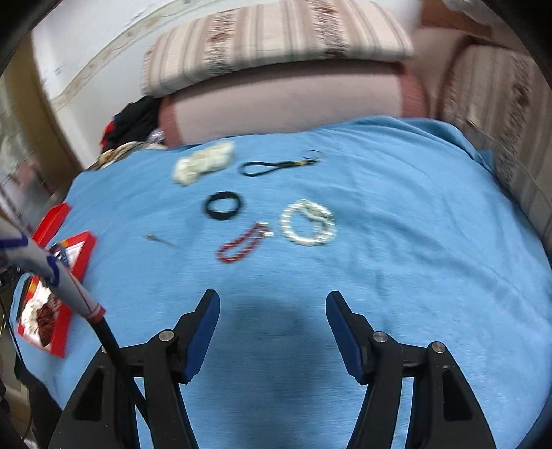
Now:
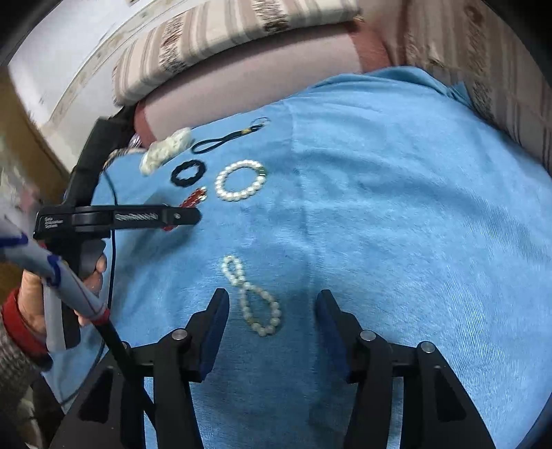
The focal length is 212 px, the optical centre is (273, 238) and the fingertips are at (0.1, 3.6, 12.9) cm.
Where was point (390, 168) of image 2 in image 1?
[444, 248]
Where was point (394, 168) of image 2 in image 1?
[447, 248]
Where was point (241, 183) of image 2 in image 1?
[309, 228]
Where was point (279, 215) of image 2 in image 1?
[357, 273]
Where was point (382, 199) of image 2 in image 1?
[432, 270]
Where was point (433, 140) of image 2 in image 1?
[466, 214]
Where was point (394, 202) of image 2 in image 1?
[441, 274]
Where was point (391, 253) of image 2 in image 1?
[437, 315]
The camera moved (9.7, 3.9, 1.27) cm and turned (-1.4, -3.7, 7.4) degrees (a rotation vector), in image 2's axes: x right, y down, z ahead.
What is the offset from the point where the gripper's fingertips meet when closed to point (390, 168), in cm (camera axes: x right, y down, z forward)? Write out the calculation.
Same point in image 1: (444, 248)
Lens distortion: too large to triangulate
Depth by eye ≈ 16.5 cm
Right of the camera ≈ 10.7 cm
Down from the camera ≈ -6.4 cm
From the fingertips = (right, down, depth) - fingertips = (10.7, -6.4, 16.5) - (0.1, 3.6, 12.9) = (10.6, -10.0, 3.6) cm
Would closing now pinch that exact spot? no
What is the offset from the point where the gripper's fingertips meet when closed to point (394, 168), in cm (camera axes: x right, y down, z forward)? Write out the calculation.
Same point in image 1: (447, 248)
Lens distortion: too large to triangulate
Depth by eye ≈ 16.3 cm
Right of the camera ≈ 11.1 cm
Down from the camera ≈ -6.4 cm
From the fingertips = (right, down, depth) - fingertips = (11.1, -6.4, 16.3) - (0.1, 3.6, 12.9) = (11.0, -10.0, 3.4) cm
Would closing now pinch that exact spot? no
